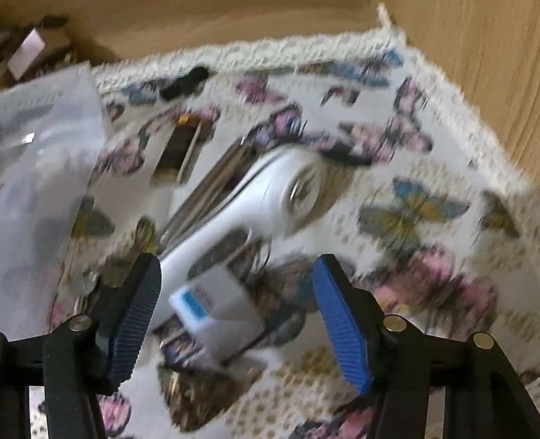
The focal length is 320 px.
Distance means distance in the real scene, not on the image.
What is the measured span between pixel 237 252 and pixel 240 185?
0.037 meters

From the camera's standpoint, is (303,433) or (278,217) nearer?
(303,433)

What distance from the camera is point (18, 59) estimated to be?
28.4 centimetres

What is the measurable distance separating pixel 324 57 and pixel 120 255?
28.2cm

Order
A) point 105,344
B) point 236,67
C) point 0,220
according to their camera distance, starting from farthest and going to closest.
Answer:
point 236,67 > point 0,220 > point 105,344

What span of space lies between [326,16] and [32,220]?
0.404 meters

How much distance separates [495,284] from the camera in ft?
0.452

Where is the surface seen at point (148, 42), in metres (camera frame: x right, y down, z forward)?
(-0.163, -0.242, 0.368)

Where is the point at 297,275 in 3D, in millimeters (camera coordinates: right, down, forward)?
(15, 30, 173)

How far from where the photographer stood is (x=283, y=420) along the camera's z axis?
122 millimetres

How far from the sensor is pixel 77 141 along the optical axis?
0.243 meters

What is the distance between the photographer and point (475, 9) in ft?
0.497

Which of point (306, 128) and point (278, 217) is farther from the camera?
point (306, 128)

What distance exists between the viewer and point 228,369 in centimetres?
14.2

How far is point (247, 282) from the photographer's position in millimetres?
173

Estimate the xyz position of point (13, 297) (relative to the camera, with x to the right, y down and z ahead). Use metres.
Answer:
(-0.139, 0.049, 0.131)

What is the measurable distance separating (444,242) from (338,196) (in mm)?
75

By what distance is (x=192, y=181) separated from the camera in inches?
8.91

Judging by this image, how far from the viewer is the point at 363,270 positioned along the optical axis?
170mm

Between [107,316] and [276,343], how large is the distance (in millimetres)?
93

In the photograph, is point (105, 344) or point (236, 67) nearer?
point (105, 344)

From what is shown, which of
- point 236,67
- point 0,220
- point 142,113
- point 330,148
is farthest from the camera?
point 236,67

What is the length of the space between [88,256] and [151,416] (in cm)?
11.4
